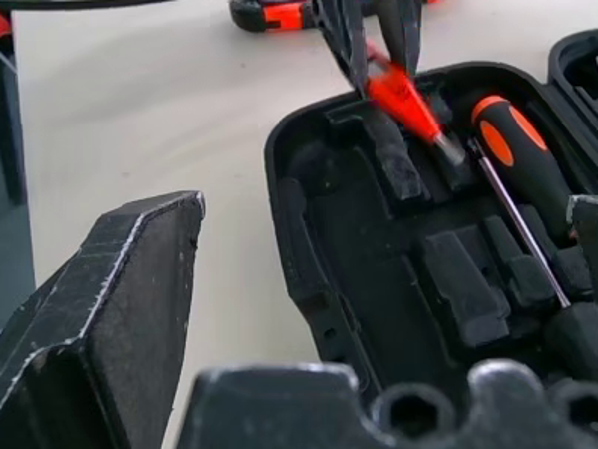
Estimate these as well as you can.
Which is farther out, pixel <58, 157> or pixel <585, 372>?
pixel <58, 157>
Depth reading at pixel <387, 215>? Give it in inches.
10.6 in
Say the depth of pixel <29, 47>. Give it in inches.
15.9 in
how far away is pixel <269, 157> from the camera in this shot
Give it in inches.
10.7 in
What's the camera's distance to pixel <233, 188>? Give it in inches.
12.0 in
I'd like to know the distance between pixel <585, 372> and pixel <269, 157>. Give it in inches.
6.1 in
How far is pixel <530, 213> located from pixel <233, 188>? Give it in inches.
5.6 in
